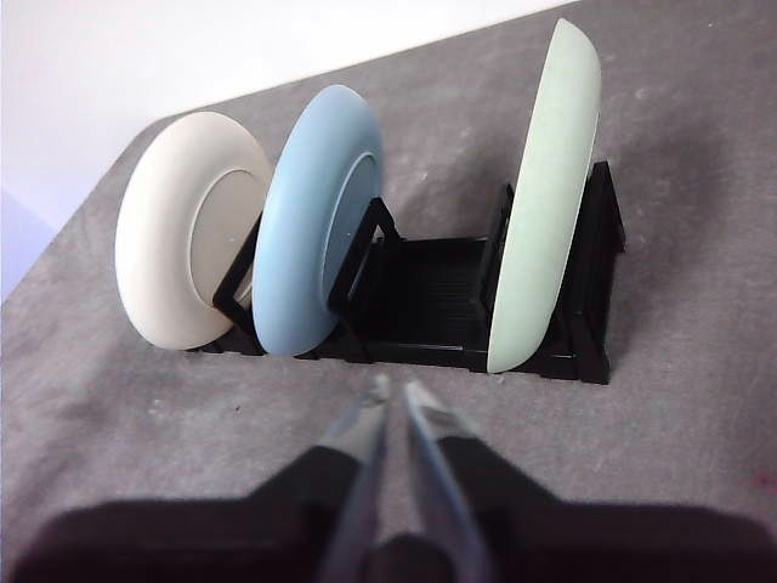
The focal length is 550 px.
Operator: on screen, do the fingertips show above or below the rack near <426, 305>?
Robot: Below.
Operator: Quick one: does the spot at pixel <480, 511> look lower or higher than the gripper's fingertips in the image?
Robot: Lower.
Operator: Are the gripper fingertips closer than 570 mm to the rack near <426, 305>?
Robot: Yes.
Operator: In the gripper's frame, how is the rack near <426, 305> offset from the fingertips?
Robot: 24 mm right, 101 mm down, 296 mm forward.
